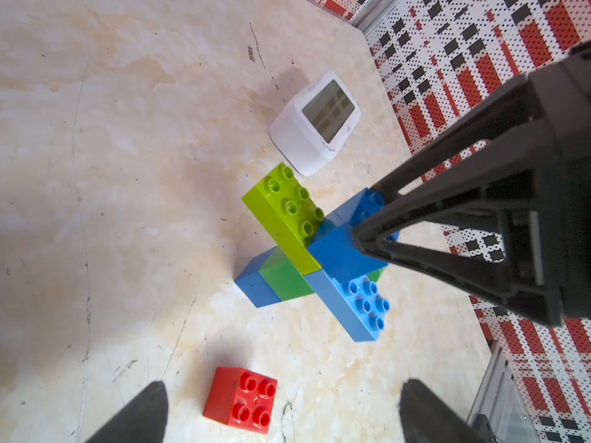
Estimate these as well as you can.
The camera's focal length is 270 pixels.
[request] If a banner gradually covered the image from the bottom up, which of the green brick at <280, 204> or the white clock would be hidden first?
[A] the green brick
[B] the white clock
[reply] A
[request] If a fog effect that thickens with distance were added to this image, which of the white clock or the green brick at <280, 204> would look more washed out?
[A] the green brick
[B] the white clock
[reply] B
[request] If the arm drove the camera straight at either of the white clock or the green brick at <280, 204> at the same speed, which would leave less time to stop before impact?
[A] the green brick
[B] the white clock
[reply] A
